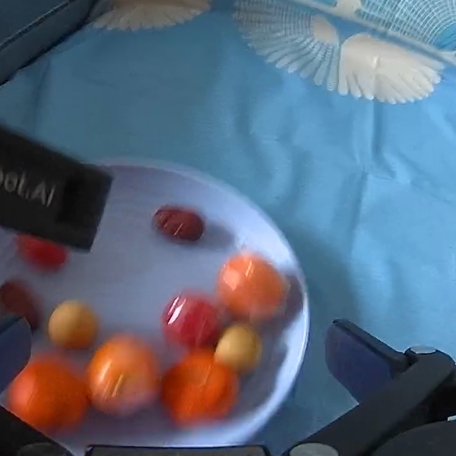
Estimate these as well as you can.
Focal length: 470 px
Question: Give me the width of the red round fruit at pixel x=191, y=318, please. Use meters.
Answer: 0.031 m.

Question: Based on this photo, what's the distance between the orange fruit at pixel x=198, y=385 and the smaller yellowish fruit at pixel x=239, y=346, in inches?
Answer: 1.3 in.

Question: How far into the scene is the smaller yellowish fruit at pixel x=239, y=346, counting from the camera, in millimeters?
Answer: 230 mm.

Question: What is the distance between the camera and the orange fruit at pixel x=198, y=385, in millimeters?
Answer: 209 mm.

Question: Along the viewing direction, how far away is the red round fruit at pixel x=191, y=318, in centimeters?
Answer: 23.7 cm.

